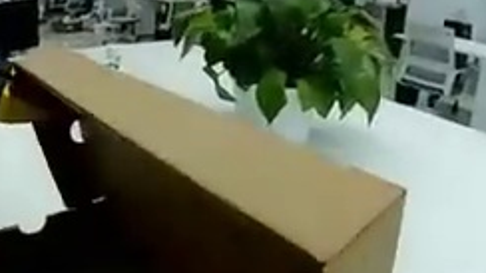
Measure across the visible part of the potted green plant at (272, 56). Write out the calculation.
True size ≈ 35.8 cm
Edge pixels: (173, 39), (383, 75)
Size in pixels = √((383 − 173)² + (75 − 39)²) = 213 px
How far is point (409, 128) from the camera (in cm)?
93.6
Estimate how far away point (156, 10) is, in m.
5.71
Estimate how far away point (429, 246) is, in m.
0.50
